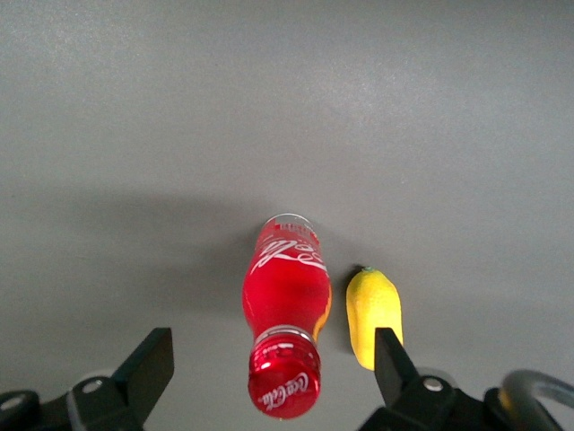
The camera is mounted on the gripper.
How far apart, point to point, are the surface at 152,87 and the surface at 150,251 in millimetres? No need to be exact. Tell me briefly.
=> Close to 135 mm.
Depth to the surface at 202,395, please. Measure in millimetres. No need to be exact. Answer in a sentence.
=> It's 328 mm away.
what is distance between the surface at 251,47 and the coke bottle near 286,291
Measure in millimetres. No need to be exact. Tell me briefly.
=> ~195 mm
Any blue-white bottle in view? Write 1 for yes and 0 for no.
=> 0
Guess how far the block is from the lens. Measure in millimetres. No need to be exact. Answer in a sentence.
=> I can't spot any block.
